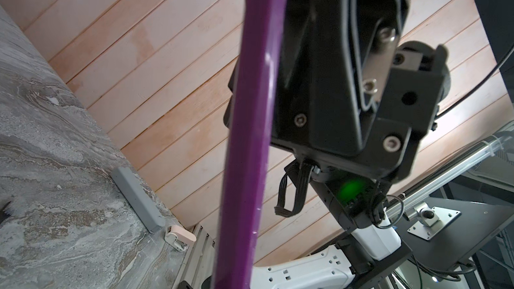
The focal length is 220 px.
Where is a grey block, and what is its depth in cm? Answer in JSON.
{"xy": [123, 177], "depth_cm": 43.2}
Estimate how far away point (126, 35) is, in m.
0.514
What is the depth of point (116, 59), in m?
0.523
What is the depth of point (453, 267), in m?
0.553
